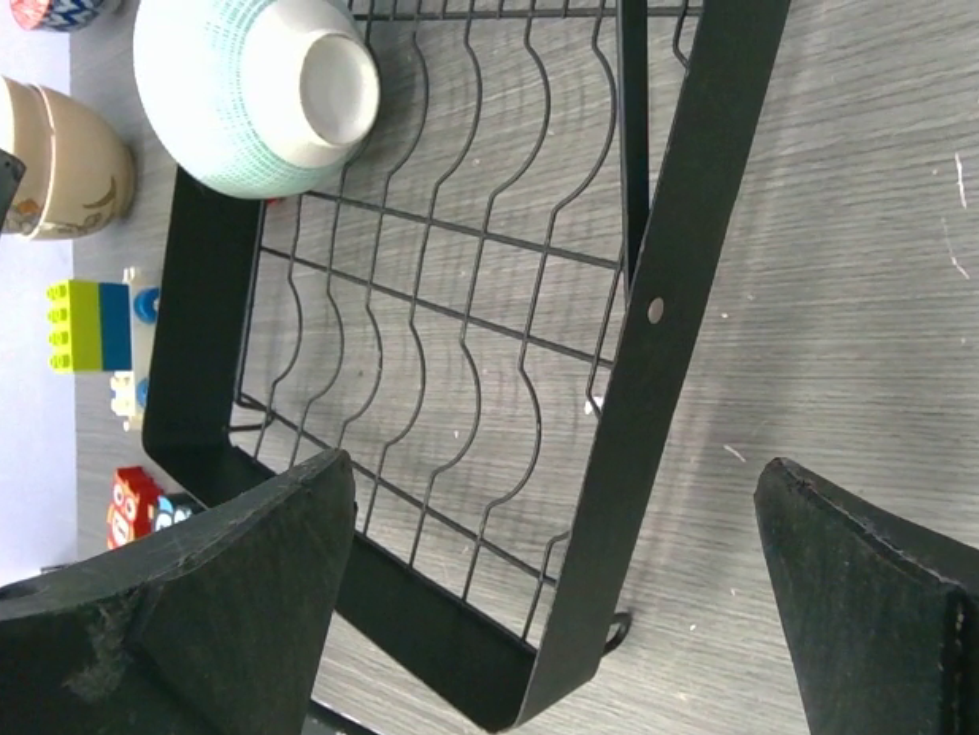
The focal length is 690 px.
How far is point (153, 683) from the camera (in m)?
0.077
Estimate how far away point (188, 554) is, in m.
0.089
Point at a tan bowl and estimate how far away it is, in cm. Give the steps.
Position in the image: (92, 183)
Edge pixels: (79, 235), (86, 106)
Span in pixels = √((86 - 79)² + (235 - 106)²) = 129 px
True span ≈ 9.5 cm
Distance = focal length × true span / span in pixels = 690 × 9.5 / 129 = 50.8 cm
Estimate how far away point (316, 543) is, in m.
0.127
